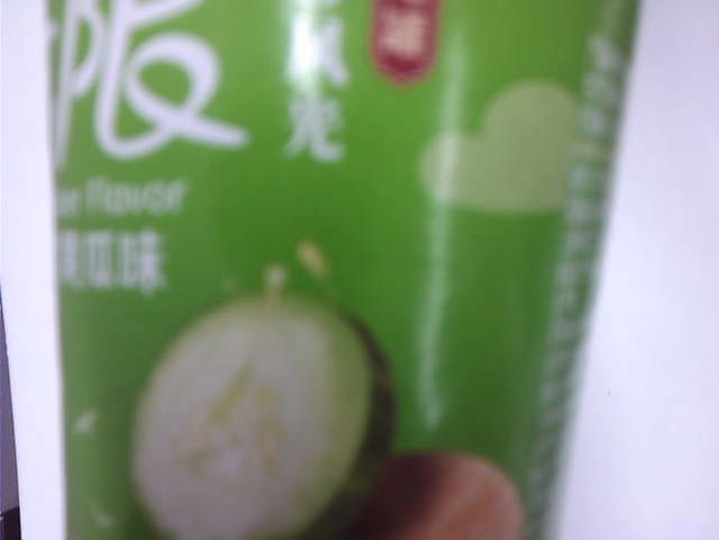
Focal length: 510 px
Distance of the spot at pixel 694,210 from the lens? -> ~21.8 cm
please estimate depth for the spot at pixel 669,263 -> ~21.9 cm
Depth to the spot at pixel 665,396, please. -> ~21.6 cm
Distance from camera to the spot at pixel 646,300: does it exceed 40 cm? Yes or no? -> no
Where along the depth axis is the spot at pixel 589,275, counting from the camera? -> ~22.3 cm
